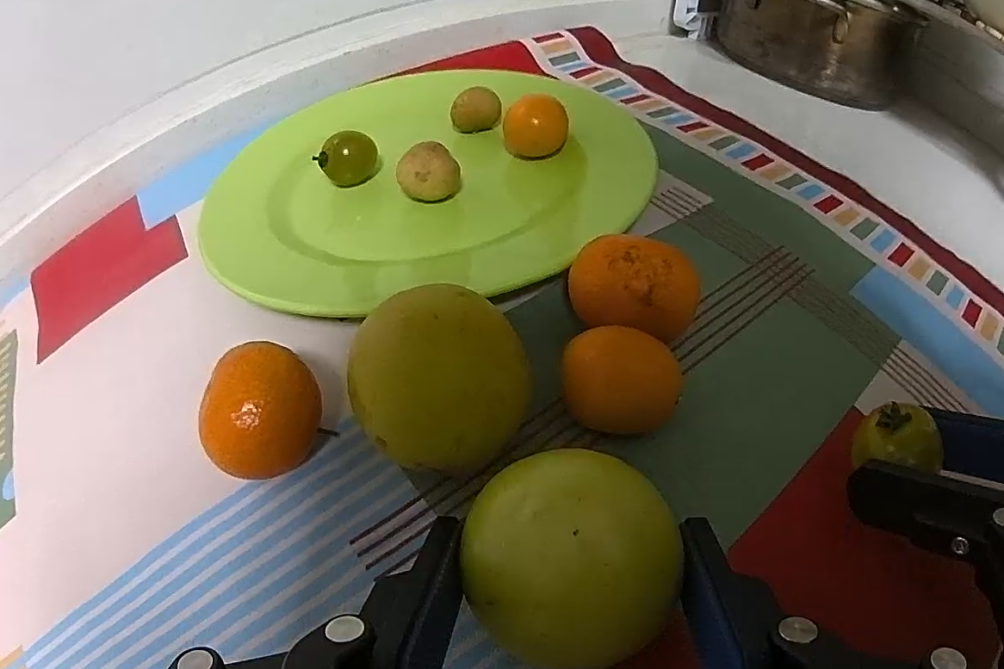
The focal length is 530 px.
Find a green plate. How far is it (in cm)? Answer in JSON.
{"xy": [296, 243], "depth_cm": 20.0}
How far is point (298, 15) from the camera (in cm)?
23.6
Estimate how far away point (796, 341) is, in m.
0.190
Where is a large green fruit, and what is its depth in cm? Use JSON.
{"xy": [568, 542], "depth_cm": 9.4}
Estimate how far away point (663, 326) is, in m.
0.158
